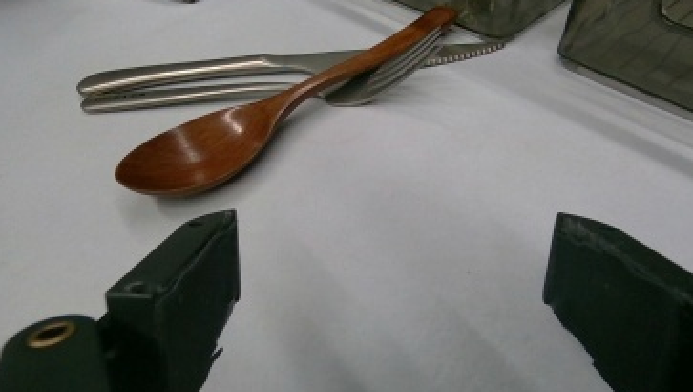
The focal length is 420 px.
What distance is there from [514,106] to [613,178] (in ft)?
0.172

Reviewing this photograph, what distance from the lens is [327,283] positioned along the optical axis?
0.137 m

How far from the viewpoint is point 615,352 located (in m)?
0.073

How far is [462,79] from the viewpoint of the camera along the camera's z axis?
20.0 centimetres

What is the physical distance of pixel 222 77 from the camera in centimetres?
22.6

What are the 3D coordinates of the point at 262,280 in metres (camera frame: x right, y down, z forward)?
(-0.028, 0.029, 0.141)

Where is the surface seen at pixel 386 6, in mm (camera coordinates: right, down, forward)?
(25, -117, 257)

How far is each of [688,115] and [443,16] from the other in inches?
4.72

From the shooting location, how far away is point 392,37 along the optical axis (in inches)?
8.49

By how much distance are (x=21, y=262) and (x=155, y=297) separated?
141mm

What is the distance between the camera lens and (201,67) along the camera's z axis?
228mm

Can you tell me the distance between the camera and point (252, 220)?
0.522ft

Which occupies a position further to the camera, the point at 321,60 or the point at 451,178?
the point at 321,60

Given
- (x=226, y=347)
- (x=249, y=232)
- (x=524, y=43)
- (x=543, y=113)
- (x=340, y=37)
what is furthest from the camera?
(x=340, y=37)

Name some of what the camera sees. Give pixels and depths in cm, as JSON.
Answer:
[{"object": "trays", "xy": [671, 41], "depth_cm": 15.7}]

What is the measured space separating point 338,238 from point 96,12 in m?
0.288

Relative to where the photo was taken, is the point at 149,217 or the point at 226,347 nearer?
the point at 226,347

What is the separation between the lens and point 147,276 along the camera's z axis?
0.065 m
